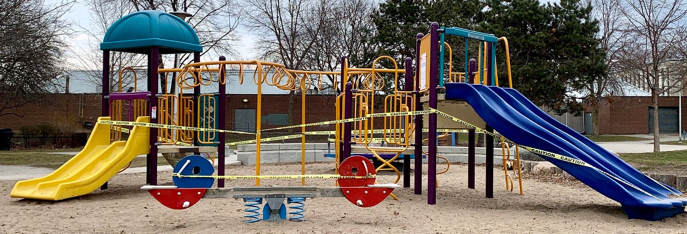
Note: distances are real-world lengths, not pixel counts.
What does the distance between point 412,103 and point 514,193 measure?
2.49m

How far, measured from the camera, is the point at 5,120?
41.1m

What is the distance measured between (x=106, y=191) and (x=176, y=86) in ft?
34.2

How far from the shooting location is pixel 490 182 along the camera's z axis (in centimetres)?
952

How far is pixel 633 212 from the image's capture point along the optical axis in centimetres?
711

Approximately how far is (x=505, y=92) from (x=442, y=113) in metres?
1.01

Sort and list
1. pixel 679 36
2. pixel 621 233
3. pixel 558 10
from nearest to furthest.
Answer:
pixel 621 233 → pixel 679 36 → pixel 558 10

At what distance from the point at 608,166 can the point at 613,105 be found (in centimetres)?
4179

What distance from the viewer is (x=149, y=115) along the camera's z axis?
372 inches

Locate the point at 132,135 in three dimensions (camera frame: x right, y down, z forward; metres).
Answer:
(-3.32, 0.29, 9.33)

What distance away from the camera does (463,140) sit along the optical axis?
1401 inches

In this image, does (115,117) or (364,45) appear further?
(364,45)

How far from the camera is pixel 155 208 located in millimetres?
8070

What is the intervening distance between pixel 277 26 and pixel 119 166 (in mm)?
26602

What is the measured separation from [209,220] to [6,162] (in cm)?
1360

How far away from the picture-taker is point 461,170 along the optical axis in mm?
15602

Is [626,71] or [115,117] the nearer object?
[115,117]

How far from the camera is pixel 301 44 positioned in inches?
1347

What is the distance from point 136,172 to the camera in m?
14.2

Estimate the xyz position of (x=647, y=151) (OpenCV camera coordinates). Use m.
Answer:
(11.67, 1.32, 22.77)

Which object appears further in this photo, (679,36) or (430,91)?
(679,36)

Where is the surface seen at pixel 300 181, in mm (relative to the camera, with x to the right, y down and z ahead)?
(-892, 1331, 12234)

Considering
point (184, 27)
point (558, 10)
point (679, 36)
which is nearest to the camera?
point (184, 27)
